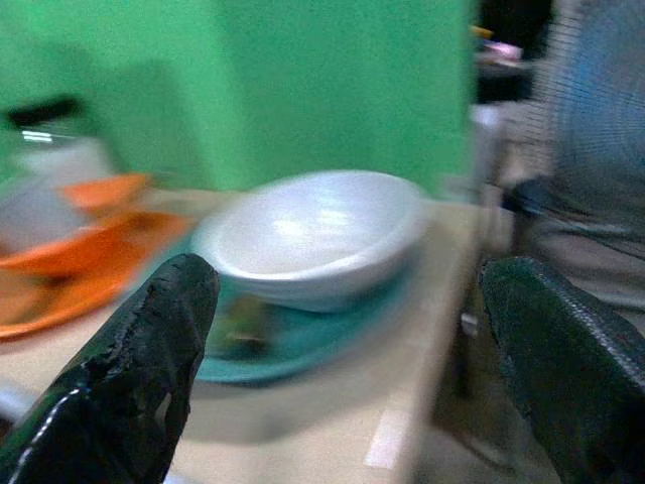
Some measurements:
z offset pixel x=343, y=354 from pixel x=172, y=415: 18.3 centimeters
